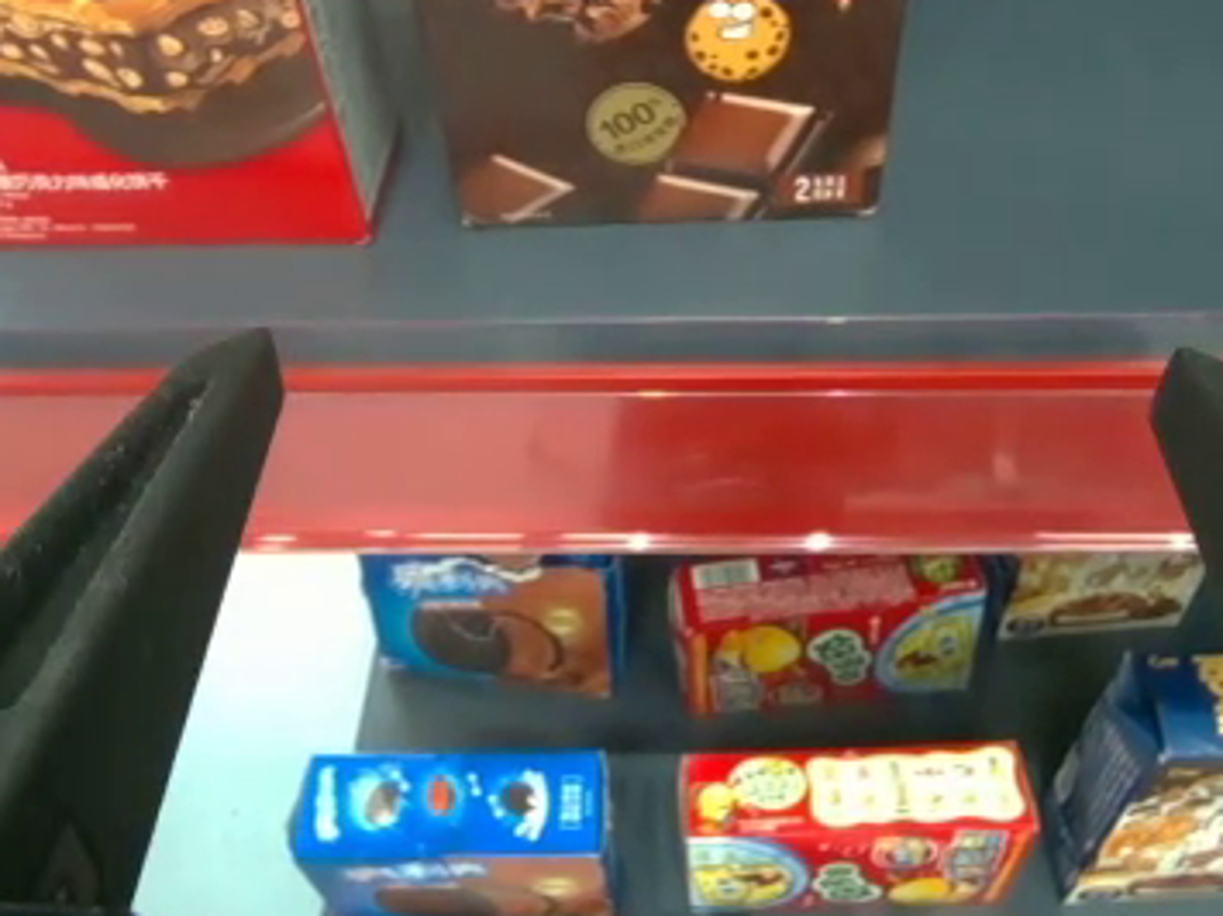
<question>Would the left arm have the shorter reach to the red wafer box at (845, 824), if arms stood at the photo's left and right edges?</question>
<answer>No.</answer>
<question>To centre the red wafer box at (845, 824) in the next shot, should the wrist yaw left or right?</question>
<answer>Right.</answer>
